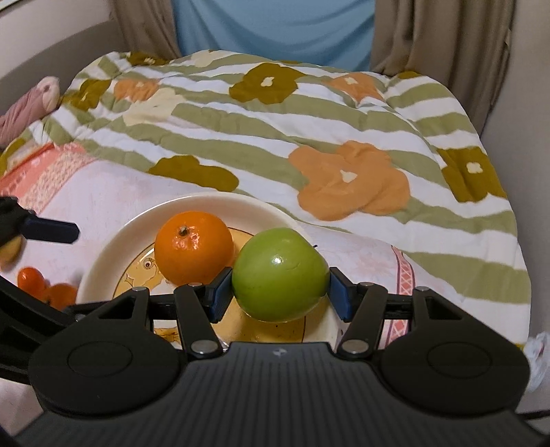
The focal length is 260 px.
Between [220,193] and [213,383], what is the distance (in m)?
0.187

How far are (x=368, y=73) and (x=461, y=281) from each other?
926 millimetres

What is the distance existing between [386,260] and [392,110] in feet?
2.137

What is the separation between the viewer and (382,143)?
0.590 metres

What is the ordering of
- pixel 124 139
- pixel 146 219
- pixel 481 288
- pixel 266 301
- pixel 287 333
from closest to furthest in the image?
pixel 266 301
pixel 287 333
pixel 146 219
pixel 481 288
pixel 124 139

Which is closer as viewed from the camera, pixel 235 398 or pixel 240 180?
pixel 235 398

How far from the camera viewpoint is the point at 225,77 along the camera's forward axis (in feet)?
2.824

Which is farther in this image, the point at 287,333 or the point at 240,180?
the point at 240,180

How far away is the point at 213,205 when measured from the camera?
22.1 centimetres

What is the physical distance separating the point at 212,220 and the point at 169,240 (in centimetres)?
3.5

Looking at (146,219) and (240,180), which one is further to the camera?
(240,180)

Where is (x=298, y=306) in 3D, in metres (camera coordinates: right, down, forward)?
(0.010, 0.045, 0.117)

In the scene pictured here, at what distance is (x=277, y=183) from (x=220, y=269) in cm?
37.3

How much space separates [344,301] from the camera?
0.102 meters

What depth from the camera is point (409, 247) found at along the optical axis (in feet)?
1.416

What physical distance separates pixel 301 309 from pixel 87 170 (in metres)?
0.372

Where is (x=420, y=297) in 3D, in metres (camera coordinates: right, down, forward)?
(0.052, 0.031, 0.081)

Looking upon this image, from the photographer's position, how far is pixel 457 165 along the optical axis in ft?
1.889

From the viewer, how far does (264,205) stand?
21.0cm

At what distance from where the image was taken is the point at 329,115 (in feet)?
2.101

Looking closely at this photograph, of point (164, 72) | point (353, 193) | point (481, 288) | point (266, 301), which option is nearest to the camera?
point (266, 301)

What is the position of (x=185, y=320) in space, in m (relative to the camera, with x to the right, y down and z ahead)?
(-0.028, 0.033, 0.070)

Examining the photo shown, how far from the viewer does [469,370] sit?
0.125ft
